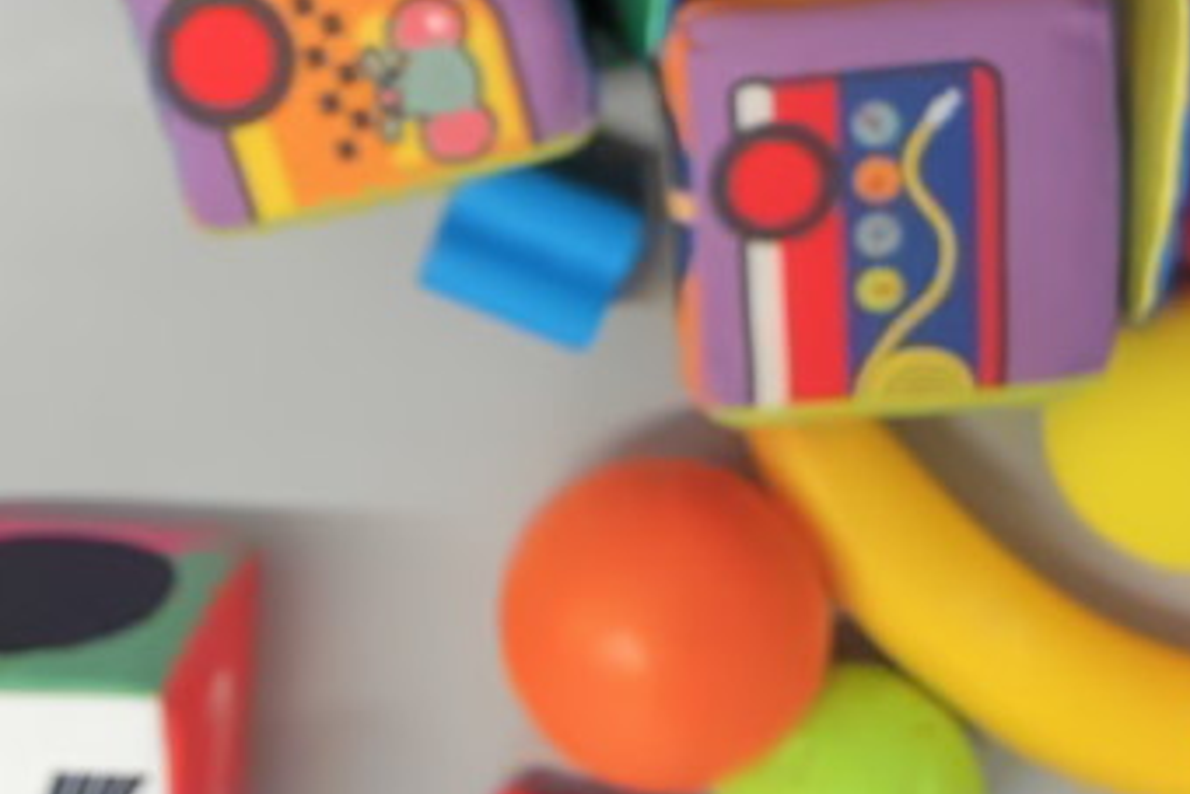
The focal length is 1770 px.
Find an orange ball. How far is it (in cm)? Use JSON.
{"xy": [663, 592], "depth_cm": 36.3}
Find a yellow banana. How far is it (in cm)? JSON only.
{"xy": [1076, 690], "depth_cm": 39.7}
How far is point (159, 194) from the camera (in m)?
0.408
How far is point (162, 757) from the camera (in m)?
0.359
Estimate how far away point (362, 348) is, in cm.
41.7
